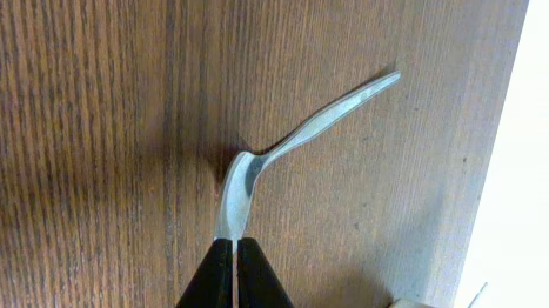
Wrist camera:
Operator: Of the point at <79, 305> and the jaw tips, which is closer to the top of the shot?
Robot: the jaw tips
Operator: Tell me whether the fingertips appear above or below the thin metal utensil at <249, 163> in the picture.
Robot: below
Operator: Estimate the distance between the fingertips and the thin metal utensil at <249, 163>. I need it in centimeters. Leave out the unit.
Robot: 4.2
